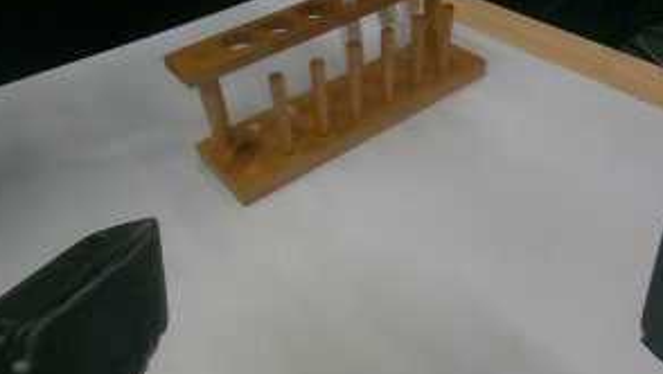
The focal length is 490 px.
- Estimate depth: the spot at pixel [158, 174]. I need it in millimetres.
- The camera is 360 millimetres from the spot at pixel [158, 174].
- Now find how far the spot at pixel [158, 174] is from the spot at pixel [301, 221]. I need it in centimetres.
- They're about 11.9 centimetres apart.
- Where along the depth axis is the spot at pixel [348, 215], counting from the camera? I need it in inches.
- Looks like 12.4 inches.
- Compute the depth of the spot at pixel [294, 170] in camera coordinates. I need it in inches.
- About 13.3 inches.
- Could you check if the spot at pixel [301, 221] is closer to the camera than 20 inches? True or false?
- True
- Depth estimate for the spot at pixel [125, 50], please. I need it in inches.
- Approximately 20.1 inches.
